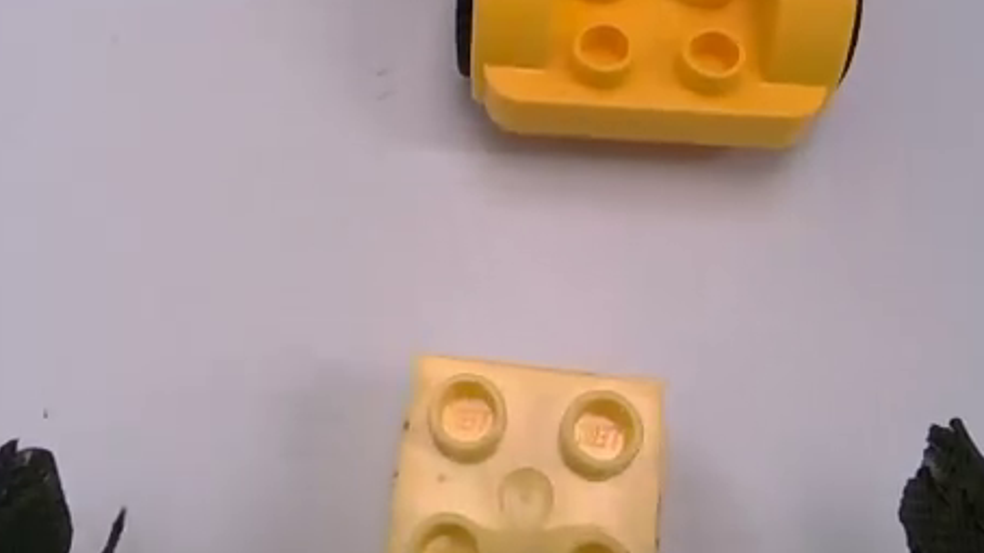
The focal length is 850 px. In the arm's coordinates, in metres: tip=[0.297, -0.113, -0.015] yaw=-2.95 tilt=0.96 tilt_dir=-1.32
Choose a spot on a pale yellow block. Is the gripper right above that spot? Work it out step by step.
Pale yellow block: pixel (519, 532)
Going straight down, the gripper lands at: (480, 505)
Error right in the image ≈ 0.004 m
Error up in the image ≈ -0.003 m
Image right, in the arm's axes = (cos(yaw), sin(yaw)) = (cos(-2.95), sin(-2.95)) = (-0.982, -0.190)
Image up, in the arm's axes = (-sin(yaw), cos(yaw)) = (0.190, -0.982)
Move = error right × image right + error up × image up = 0.004 × (-0.982, -0.190) + (-0.003) × (0.190, -0.982) = (-0.004, 0.002) m
New position = tip + move = (0.297, -0.113) + (-0.004, 0.002) = (0.293, -0.111) m
Distance to move = √((-0.004)² + 0.002²) = 0.004 m
Lined up (within 0.02 m)? 0.004 < 0.02, so yes
